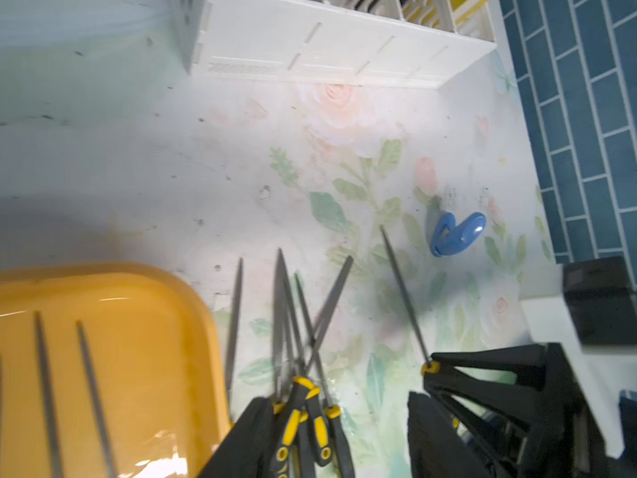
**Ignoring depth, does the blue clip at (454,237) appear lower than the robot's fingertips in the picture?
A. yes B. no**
B. no

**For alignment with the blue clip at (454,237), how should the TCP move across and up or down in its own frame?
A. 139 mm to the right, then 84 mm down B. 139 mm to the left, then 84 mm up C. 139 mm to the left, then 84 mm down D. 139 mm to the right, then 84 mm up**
A. 139 mm to the right, then 84 mm down

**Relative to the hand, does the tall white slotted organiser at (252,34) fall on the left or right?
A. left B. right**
A. left

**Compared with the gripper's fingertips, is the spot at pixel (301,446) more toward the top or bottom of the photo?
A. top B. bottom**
B. bottom

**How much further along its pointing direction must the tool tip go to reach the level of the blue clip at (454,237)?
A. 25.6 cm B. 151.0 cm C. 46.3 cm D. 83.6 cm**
A. 25.6 cm

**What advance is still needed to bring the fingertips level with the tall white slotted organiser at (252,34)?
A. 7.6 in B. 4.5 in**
A. 7.6 in

